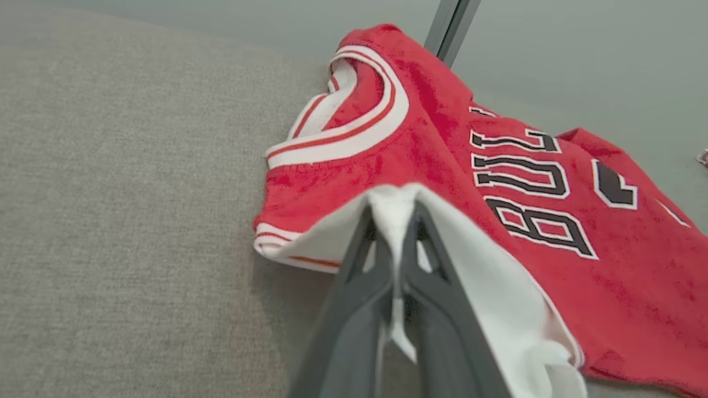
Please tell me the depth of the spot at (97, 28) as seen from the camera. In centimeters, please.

34.7 cm

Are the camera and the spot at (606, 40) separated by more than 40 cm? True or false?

true

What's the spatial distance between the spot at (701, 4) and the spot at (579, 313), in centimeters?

80.7 cm

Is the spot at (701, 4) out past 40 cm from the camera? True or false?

true

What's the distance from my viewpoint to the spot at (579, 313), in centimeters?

22.8 cm

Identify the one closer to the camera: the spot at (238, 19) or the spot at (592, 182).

the spot at (592, 182)

